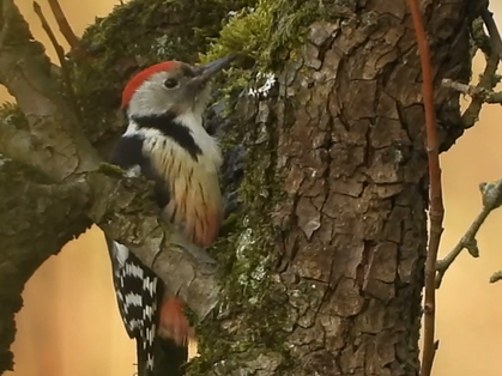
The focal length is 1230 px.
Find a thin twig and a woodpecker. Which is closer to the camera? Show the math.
Thin twig: at (60, 59), depth ~ 58.2 cm
Woodpecker: at (176, 194), depth ~ 70.4 cm
Comparison: 58.2 < 70.4
Answer: thin twig
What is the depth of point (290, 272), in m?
0.578
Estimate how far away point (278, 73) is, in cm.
58.5
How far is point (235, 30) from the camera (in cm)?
69.9
